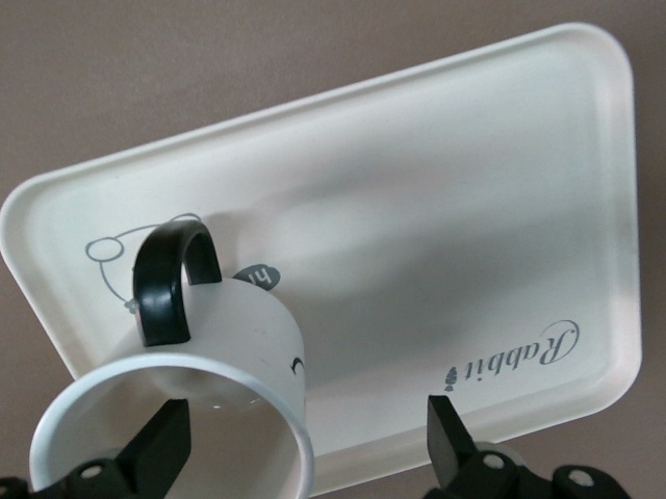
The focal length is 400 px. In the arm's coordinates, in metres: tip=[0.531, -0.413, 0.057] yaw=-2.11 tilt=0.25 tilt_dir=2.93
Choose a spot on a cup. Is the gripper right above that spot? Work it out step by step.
Cup: pixel (215, 343)
Going straight down, the gripper lands at: (311, 406)
Error right in the picture ≈ -0.032 m
Error up in the picture ≈ 0.037 m
Picture right, in the arm's axes = (cos(yaw), sin(yaw)) = (cos(-2.11), sin(-2.11)) = (-0.513, -0.858)
Picture up, in the arm's axes = (-sin(yaw), cos(yaw)) = (0.858, -0.513)
Move = error right · picture right + error up · picture up = -0.032 · (-0.513, -0.858) + 0.037 · (0.858, -0.513) = (0.048, 0.008) m
Target = tip + move = (0.531, -0.413) + (0.048, 0.008) = (0.579, -0.405) m
Length of the move = √(0.048² + 0.008²) = 0.049 m
Lined up (within 0.02 m)? 0.049 ≥ 0.02, so no
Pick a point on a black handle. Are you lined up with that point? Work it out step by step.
Black handle: pixel (179, 243)
Going straight down, the gripper lands at: (311, 406)
Error right in the picture ≈ -0.045 m
Error up in the picture ≈ 0.069 m
Picture right, in the arm's axes = (cos(yaw), sin(yaw)) = (cos(-2.11), sin(-2.11)) = (-0.513, -0.858)
Picture up, in the arm's axes = (-sin(yaw), cos(yaw)) = (0.858, -0.513)
Move = error right · picture right + error up · picture up = -0.045 · (-0.513, -0.858) + 0.069 · (0.858, -0.513) = (0.082, 0.003) m
Target = tip + move = (0.531, -0.413) + (0.082, 0.003) = (0.613, -0.410) m
Length of the move = √(0.082² + 0.003²) = 0.082 m
Lined up (within 0.02 m)? 0.082 ≥ 0.02, so no
